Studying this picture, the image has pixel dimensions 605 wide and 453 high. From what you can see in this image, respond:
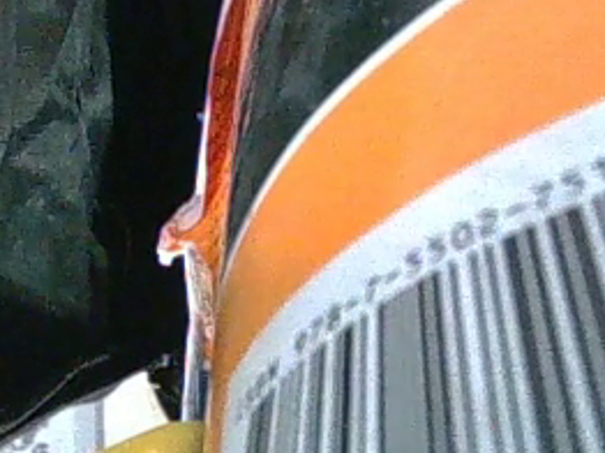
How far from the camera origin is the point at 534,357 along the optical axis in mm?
51

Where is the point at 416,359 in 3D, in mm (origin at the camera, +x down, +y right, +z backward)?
(8, 7, -56)

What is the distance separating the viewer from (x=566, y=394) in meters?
0.048

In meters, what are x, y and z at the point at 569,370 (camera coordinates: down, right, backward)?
(0.007, 0.014, -0.049)

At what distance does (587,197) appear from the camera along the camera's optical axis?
5.2 cm

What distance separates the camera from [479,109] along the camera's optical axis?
0.198 feet

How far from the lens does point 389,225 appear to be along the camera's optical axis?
0.062 metres

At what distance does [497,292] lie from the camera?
0.177 feet

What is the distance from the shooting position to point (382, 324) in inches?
2.32

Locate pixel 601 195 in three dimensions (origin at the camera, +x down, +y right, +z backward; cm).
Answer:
(-0.2, 1.7, -5.2)

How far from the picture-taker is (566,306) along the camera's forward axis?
50 mm

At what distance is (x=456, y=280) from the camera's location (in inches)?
2.21
